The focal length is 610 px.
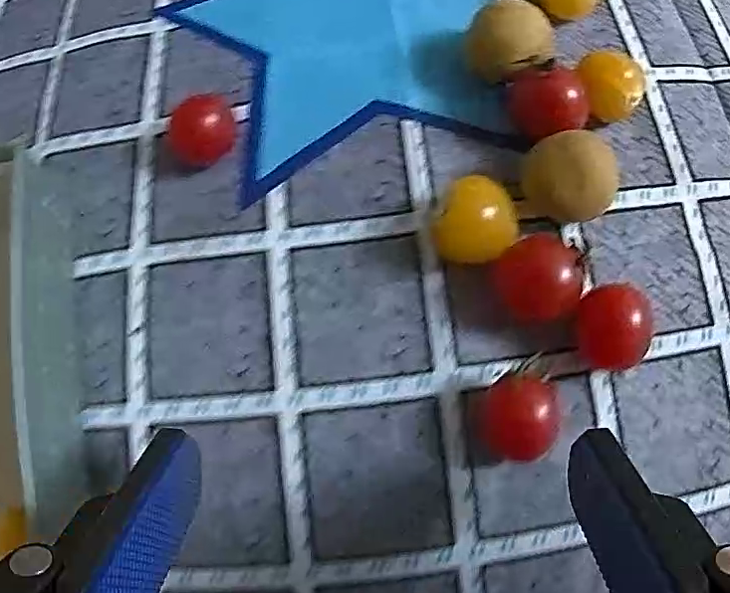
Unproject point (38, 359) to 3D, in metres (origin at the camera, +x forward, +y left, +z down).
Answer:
(0.128, 0.076, 0.015)

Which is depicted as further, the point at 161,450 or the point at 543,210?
the point at 543,210

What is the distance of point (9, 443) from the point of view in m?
0.147

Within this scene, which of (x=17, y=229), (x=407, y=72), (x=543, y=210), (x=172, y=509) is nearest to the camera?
(x=172, y=509)

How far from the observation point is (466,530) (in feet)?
0.459

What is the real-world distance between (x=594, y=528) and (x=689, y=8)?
0.187 metres

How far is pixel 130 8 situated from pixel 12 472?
0.161 m

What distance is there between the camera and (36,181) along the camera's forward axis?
0.468 ft

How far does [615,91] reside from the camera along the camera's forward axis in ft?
0.516

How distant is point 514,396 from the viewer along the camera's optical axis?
0.437 feet

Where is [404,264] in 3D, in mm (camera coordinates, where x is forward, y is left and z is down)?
(161, -10, -8)

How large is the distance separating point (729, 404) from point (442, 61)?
13.2cm

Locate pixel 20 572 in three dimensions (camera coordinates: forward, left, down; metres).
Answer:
(0.071, 0.049, 0.039)

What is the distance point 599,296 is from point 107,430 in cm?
12.9

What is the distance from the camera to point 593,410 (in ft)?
0.481

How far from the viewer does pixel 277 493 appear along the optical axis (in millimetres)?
145

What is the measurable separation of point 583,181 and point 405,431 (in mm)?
76

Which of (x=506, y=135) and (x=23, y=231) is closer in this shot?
(x=23, y=231)

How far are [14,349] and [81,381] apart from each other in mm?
35

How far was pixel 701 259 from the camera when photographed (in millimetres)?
157

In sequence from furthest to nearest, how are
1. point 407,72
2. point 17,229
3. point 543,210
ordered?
point 407,72 > point 543,210 > point 17,229

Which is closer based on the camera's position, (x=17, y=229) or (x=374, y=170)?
(x=17, y=229)

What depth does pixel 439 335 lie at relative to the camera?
6.08 inches
